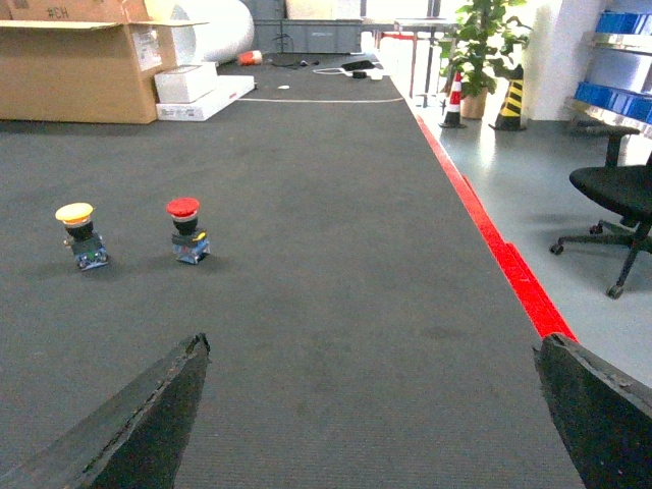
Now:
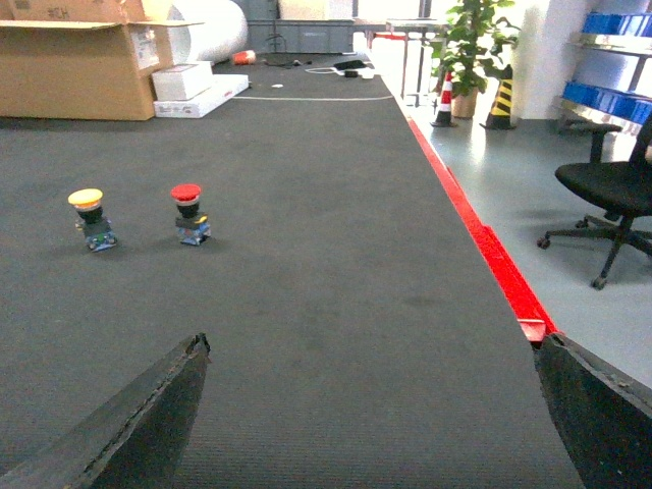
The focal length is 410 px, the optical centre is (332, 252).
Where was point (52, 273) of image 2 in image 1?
[37, 295]
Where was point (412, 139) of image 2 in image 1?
[424, 144]
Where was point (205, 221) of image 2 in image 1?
[204, 238]
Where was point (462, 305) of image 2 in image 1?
[486, 337]
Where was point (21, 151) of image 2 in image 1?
[17, 156]
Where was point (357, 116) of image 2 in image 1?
[366, 120]
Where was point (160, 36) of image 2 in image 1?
[163, 36]
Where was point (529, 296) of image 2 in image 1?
[560, 327]
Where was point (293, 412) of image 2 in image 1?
[299, 471]
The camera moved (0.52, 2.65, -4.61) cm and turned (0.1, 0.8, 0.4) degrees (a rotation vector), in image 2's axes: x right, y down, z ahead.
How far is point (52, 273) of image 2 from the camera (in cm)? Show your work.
Same point in image 1: (37, 295)
Lens distortion: small
Corrected for the turn = (37, 295) rotated by (-0.1, -0.8, -0.4) degrees = (28, 298)
Parallax in y = 298 - 273 = 25 px
Pixels from centre = 298 - 252 = 46 px
Depth = (focal length * move down - pixels from centre * move ahead) / parallax = (410 * 2.65 - 46 * (-4.61)) / 25 = (1086.5 - (-212.06)) / 25 = 1298.56 / 25 = 51.9 cm
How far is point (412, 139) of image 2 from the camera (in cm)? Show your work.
Same point in image 1: (424, 144)
Lens distortion: small
Corrected for the turn = (424, 144) rotated by (-0.1, -0.8, -0.4) degrees = (417, 144)
Parallax in x = 417 - 412 = 5 px, too small to triangulate
Estimated depth ~ 104.6 cm
